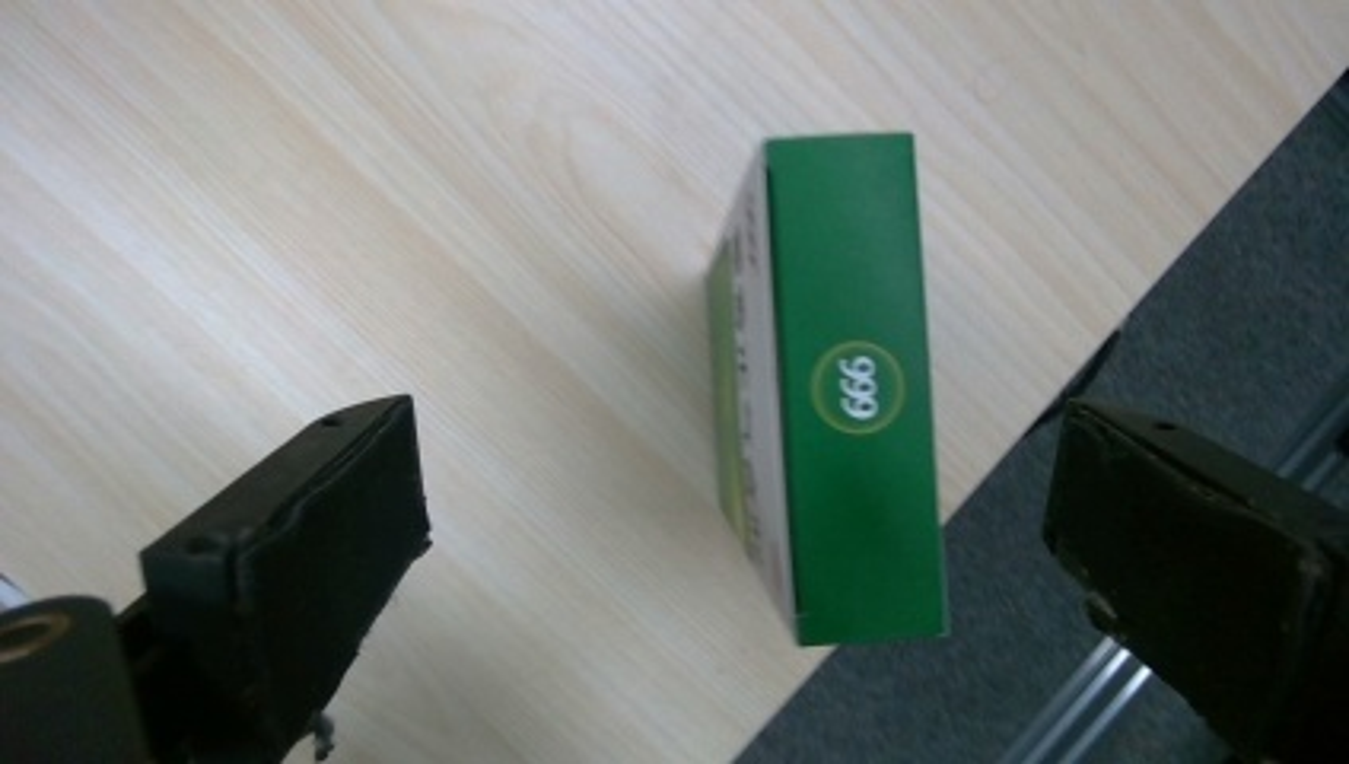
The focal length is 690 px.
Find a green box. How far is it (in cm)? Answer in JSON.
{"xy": [816, 272], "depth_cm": 12.2}
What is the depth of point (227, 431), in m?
0.248
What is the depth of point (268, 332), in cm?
25.0
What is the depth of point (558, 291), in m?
0.259
